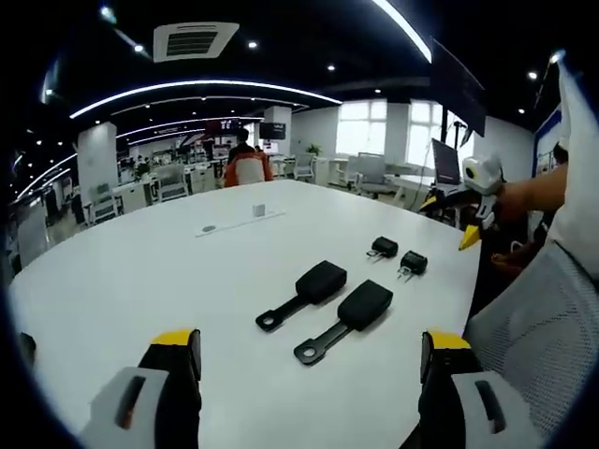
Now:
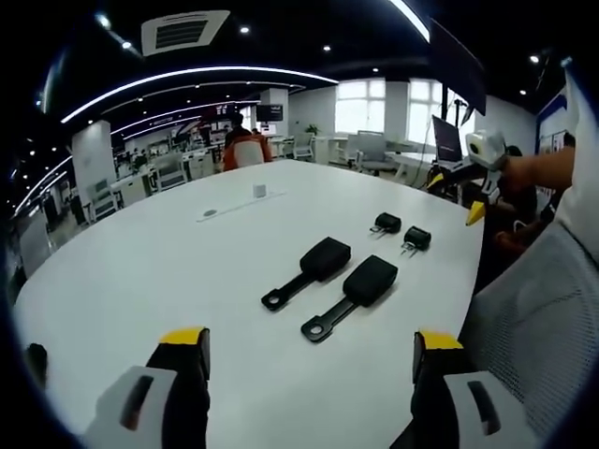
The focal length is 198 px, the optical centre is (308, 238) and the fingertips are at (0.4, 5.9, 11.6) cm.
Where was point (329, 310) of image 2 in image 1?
[323, 333]
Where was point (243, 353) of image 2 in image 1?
[235, 370]
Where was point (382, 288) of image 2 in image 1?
[377, 313]
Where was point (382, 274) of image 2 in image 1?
[377, 299]
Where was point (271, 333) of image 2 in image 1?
[264, 353]
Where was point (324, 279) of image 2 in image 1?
[319, 302]
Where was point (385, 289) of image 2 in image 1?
[379, 313]
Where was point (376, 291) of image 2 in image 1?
[371, 315]
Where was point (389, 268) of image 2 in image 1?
[385, 293]
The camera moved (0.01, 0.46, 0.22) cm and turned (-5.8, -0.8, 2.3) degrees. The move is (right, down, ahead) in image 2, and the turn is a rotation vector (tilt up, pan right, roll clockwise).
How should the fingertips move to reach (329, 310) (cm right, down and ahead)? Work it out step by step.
Same point in image 1: (323, 333)
Lens distortion: small
Corrected for the turn = (323, 333) rotated by (5.8, 0.8, -2.3) degrees = (328, 309)
Parallax in x = 328 - 329 = -1 px, too small to triangulate
Estimated depth ≈ 23.5 cm
Right of the camera ≈ 2.6 cm
Down from the camera ≈ 9.0 cm
Offset = (right, down, depth) - fingertips = (2.6, 9.0, 23.5) - (0.4, 5.9, 11.6) = (2.2, 3.1, 11.9) cm
Between the fingers? no
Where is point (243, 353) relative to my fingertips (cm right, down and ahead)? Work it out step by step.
Same point in image 1: (235, 370)
Lens distortion: too large to triangulate
Estimated depth ≈ 18.5 cm
Right of the camera ≈ -7.2 cm
Down from the camera ≈ 12.8 cm
Offset = (right, down, depth) - fingertips = (-7.2, 12.8, 18.5) - (0.4, 5.9, 11.6) = (-7.6, 6.9, 6.9) cm
Between the fingers? no
